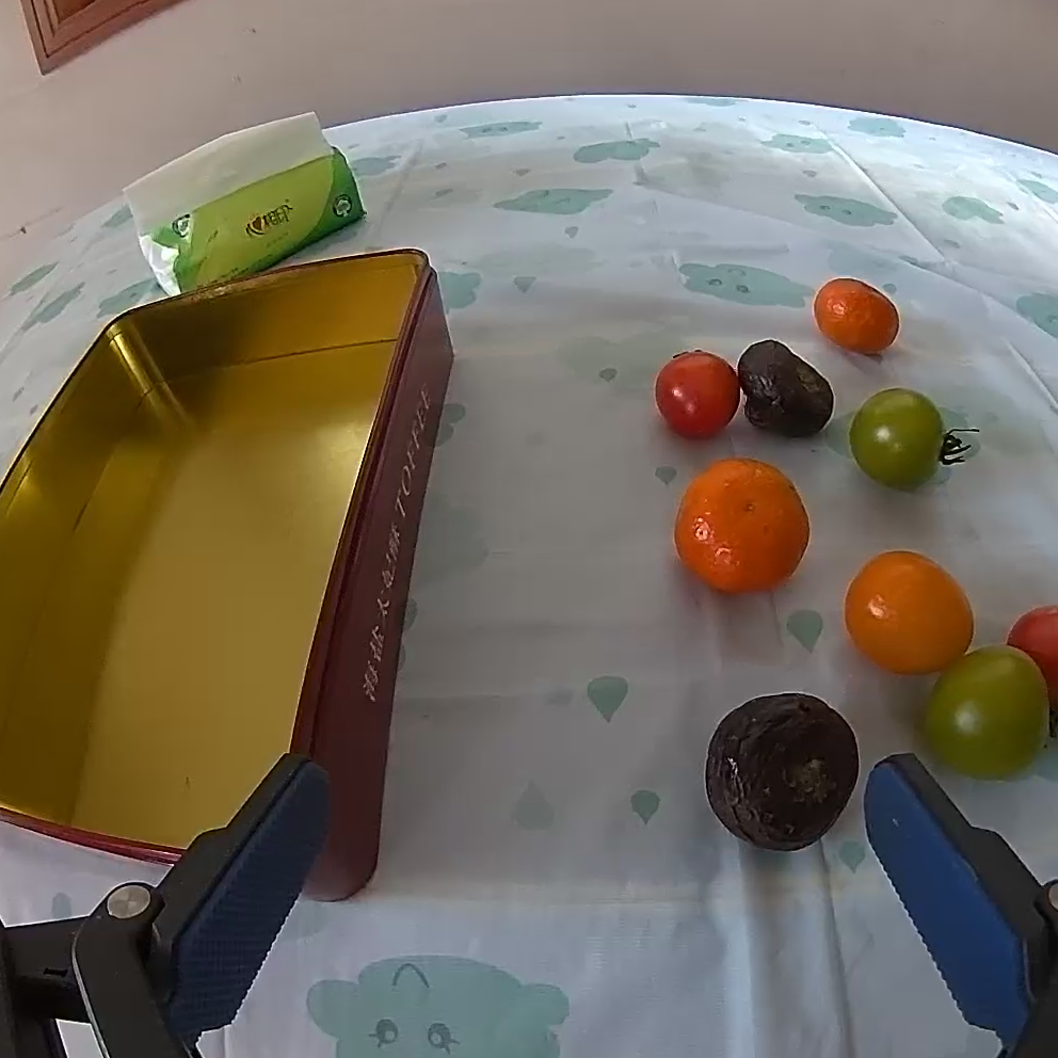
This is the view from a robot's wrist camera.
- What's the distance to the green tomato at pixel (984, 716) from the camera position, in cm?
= 14.6
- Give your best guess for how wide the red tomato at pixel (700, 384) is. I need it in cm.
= 3.0
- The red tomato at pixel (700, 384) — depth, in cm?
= 22.3
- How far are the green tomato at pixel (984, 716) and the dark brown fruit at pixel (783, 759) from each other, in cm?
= 5.7
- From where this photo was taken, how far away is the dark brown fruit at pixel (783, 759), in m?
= 0.147
